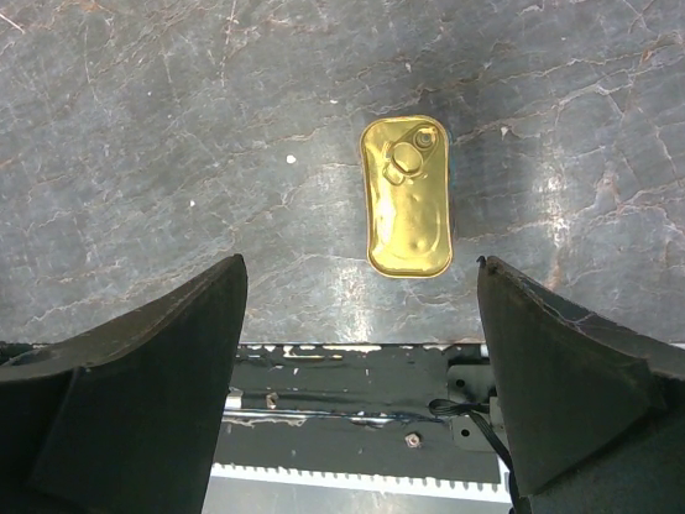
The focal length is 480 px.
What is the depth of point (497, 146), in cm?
32.9
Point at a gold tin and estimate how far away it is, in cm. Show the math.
Position in the image: (406, 148)
Edges: (403, 118), (409, 276)
Size in the image = sqrt((409 - 403)^2 + (276 - 118)^2) = 158 px
Actual size: about 10.0 cm
Depth = focal length * actual size / size in the image = 480 * 10.0 / 158 = 30.4 cm
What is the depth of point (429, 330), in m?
0.365
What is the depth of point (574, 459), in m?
0.084
